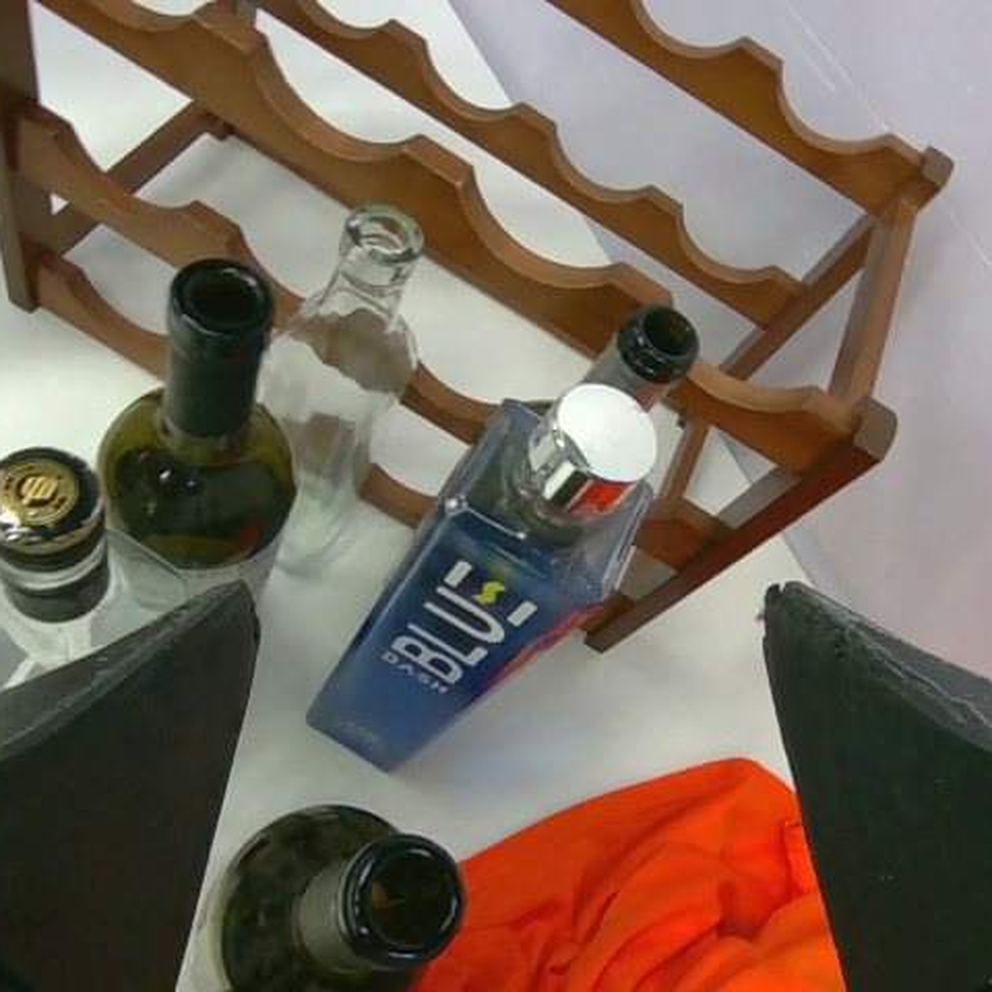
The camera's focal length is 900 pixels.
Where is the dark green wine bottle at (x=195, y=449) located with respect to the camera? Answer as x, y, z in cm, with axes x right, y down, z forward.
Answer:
[-10.9, -1.7, 30.4]
